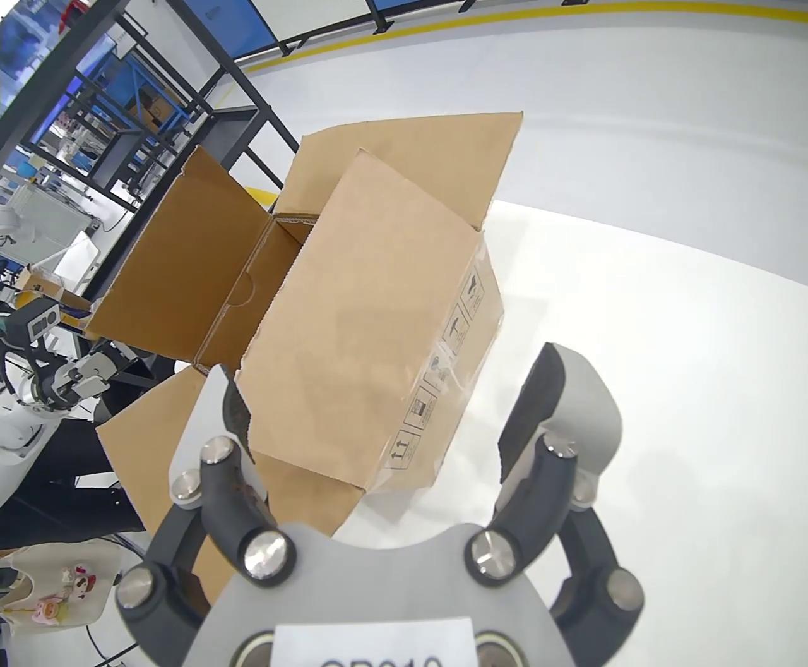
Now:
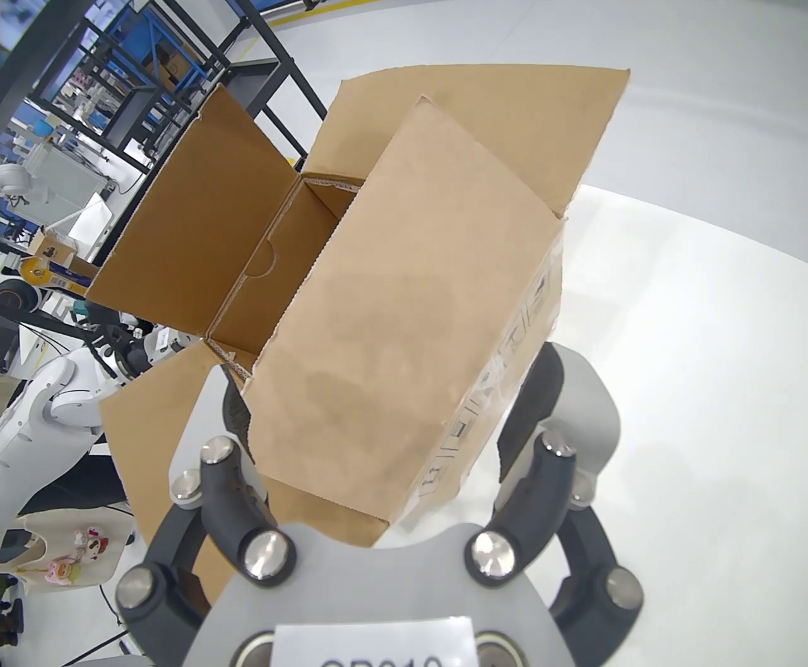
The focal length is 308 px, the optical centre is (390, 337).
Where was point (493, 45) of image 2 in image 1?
[455, 84]
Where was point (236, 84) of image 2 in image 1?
[218, 128]
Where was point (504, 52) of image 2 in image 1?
[465, 90]
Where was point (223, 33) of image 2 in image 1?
[204, 78]
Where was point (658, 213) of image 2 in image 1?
[578, 225]
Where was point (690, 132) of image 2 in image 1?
[634, 153]
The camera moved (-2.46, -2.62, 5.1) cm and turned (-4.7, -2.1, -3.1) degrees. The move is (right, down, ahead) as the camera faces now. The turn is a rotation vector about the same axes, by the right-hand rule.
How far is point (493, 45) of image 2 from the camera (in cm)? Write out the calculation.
Same point in image 1: (455, 84)
Lens distortion: too large to triangulate
Depth by eye ≈ 140.3 cm
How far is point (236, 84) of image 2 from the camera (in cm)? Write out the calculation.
Same point in image 1: (218, 128)
Lens distortion: too large to triangulate
Depth by eye ≈ 80.3 cm
